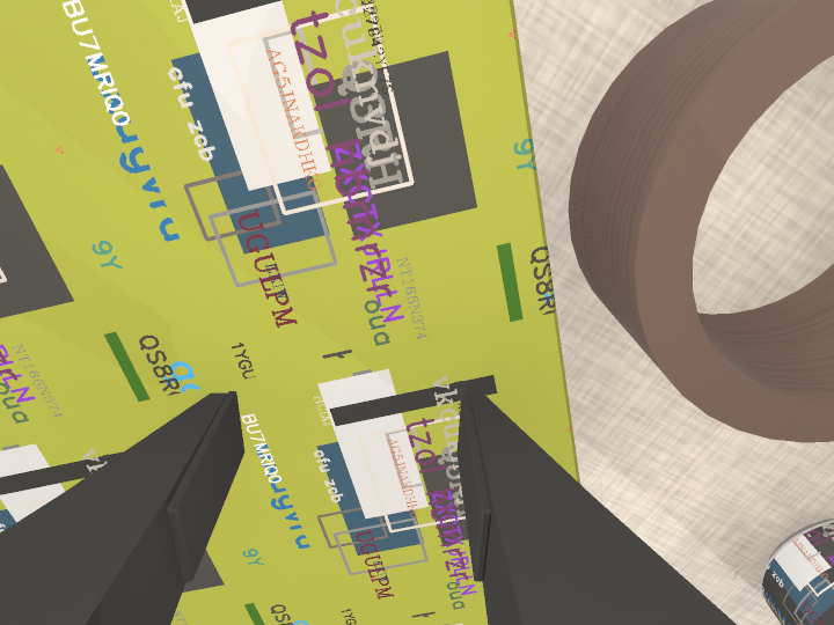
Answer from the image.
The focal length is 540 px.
Prompt: How far left/right must the TCP travel to sit in line with the roll of tape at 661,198? A rough figure will do. Tell me briefly.
Response: Just about 6 centimetres right.

Prompt: Left or right: which way must the jaws travel to line up with the box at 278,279? Tell me briefly.
Response: That's left.

Prompt: What lateral offset do the fingertips have to make up to be aligned with pixel 816,31? A rough figure will do. Tell me briefly.
Response: Best guess: 8 centimetres right.

